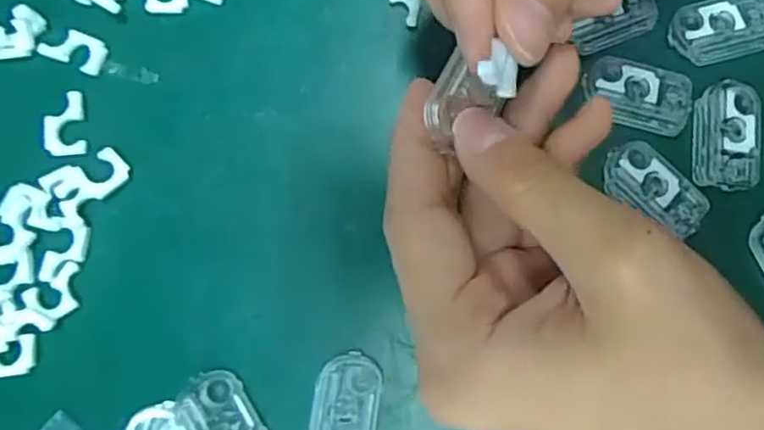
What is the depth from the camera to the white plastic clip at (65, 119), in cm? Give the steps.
Opposite edges: (69, 91), (68, 156)
True size parallel to the image plane ≈ 2.2 cm
Size in the image = sqrt((69 - 68)^2 + (156 - 91)^2) = 65 px
Focal length ≈ 680 px
Depth = focal length * true size / size in the image = 680 * 2.2 / 65 = 23.0 cm
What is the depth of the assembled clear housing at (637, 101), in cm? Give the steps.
Opposite edges: (582, 80), (691, 110)
True size parallel to the image plane ≈ 3.9 cm
Size in the image = sqrt((691 - 582)^2 + (110 - 80)^2) = 113 px
Depth = focal length * true size / size in the image = 680 * 3.9 / 113 = 23.5 cm
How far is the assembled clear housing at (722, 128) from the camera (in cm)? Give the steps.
Opposite edges: (728, 79), (728, 192)
True size parallel to the image plane ≈ 3.9 cm
Size in the image = 192 - 79 = 113 px
Depth = focal length * true size / size in the image = 680 * 3.9 / 113 = 23.5 cm
